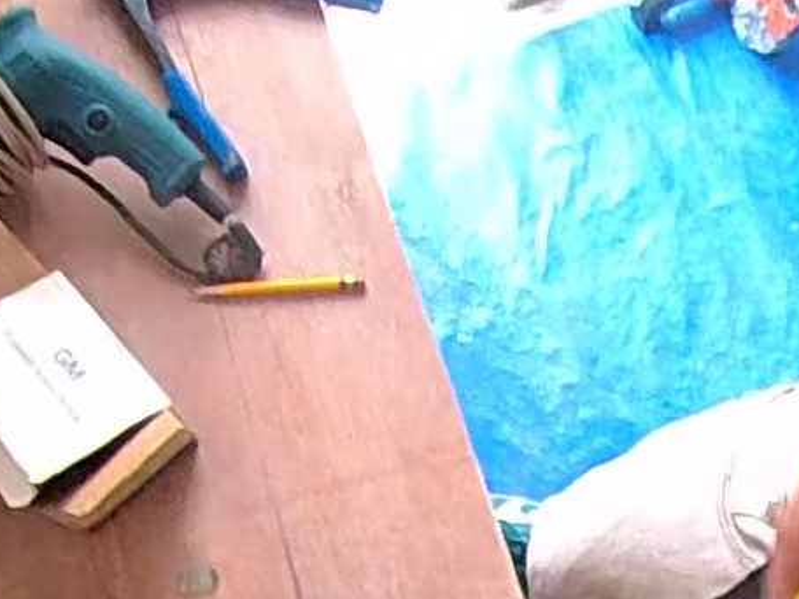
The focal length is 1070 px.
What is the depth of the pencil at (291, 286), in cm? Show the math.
Edges: (196, 292), (365, 282)
Physical span across the line of sight ≈ 11.8 cm
Span in pixels = √((365 − 196)² + (292 − 282)²) = 169 px
Distance = focal length × physical span / span in pixels = 1070 × 11.8 / 169 = 74.7 cm
